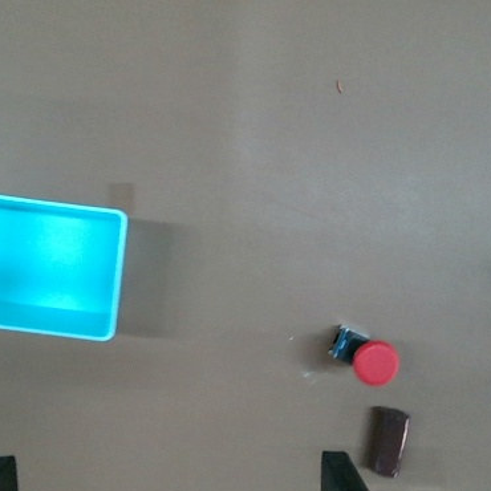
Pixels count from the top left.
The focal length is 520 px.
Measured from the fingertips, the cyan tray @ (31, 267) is 37.3 centimetres away.
